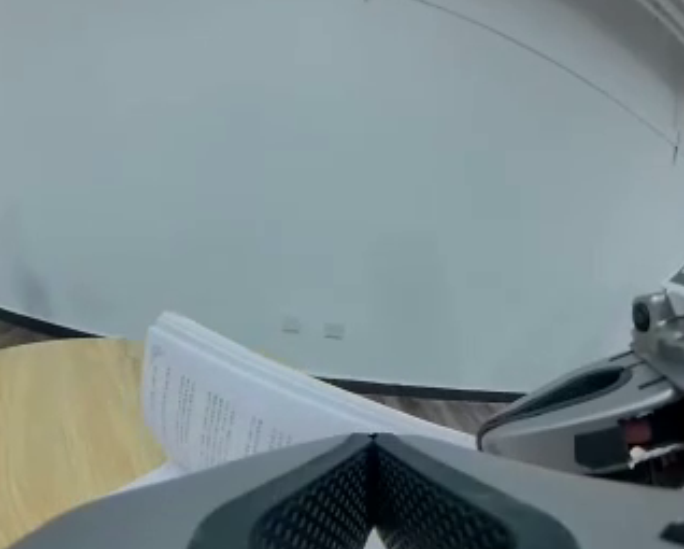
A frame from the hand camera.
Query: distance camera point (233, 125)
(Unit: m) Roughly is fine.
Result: 1.42 m
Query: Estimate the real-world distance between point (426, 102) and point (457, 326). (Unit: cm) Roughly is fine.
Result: 122 cm
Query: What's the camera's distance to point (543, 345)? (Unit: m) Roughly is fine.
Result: 1.89 m
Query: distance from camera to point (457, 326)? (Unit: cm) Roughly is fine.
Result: 177 cm
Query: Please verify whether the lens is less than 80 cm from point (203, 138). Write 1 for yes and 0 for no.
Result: 0
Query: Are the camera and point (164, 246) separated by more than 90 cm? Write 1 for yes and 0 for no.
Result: 1
